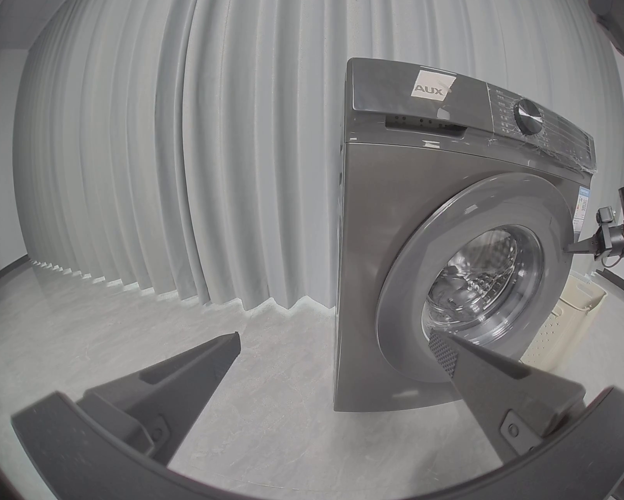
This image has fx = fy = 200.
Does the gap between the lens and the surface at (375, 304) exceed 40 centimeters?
no

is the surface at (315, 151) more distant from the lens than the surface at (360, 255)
yes

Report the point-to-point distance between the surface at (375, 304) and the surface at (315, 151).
61.5 centimeters

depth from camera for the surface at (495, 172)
22.2 centimeters

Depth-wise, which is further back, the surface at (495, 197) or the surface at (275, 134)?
the surface at (275, 134)

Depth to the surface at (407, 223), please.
27.6 centimeters

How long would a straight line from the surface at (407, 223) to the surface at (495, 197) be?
16.4 centimeters

